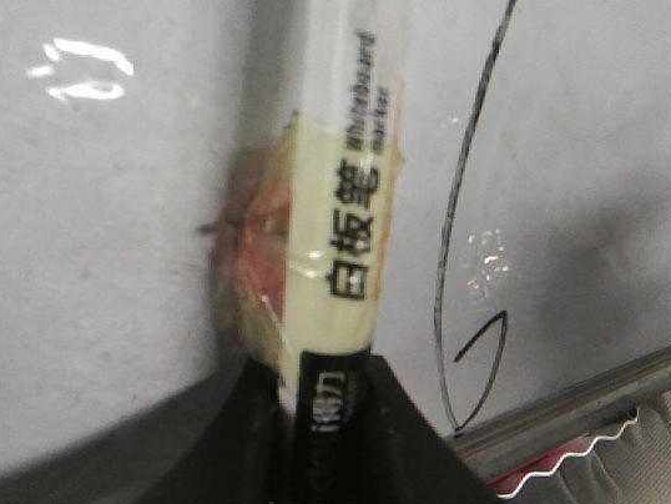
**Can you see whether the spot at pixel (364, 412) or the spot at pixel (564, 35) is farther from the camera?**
The spot at pixel (564, 35)

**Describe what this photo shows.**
A pen with a white and black body is seen close up in front of a shiny pale surface, with dark gripper parts at the bottom edge. A thin black curving line is drawn on the surface to the right. A grey edge crosses the lower right, with a pleated grey material and a bit of pink or red beyond it.

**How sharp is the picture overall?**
Somewhat blurry and grainy.

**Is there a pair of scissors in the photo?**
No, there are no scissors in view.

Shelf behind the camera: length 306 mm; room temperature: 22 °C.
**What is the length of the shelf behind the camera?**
306 mm

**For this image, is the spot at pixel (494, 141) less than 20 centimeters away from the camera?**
Yes

